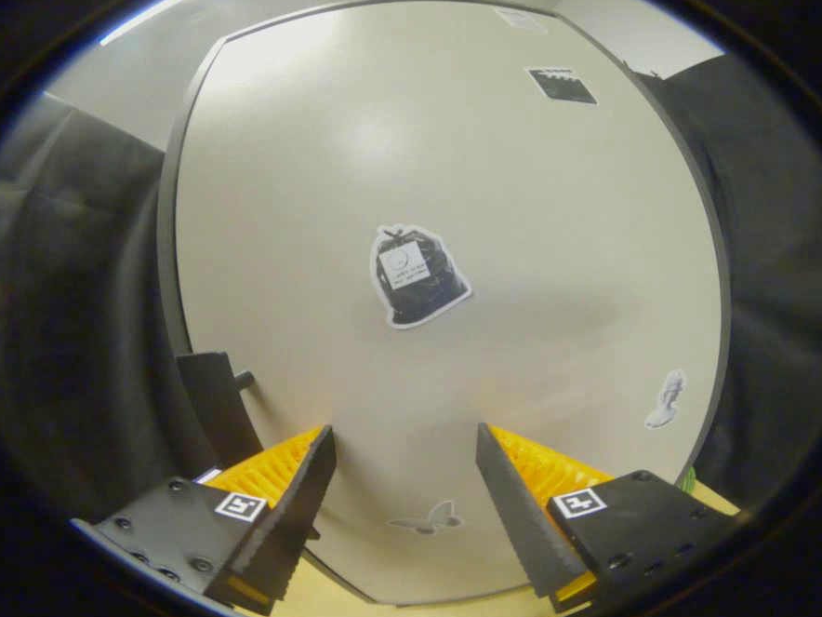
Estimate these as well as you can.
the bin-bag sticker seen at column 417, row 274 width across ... 36 mm
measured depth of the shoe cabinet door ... 127 mm
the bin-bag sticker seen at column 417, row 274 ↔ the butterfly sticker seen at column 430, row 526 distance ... 167 mm
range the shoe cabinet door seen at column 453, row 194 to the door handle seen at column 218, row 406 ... 144 mm
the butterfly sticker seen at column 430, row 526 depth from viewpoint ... 138 mm
